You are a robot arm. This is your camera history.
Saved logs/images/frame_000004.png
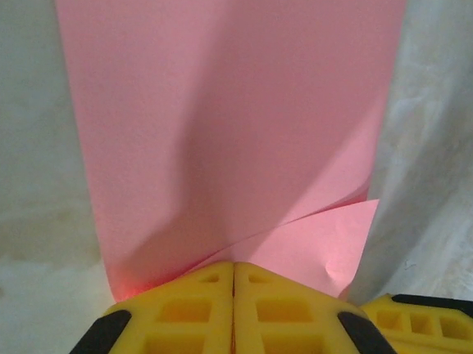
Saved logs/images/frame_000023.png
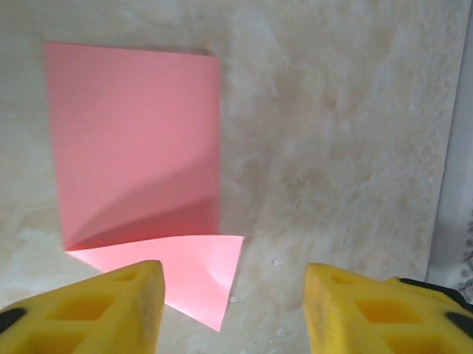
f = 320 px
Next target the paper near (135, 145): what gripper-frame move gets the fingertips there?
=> 0.055 meters left, 0.001 meters up and 0.094 meters forward
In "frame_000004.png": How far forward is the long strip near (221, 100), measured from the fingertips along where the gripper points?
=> 0.006 meters
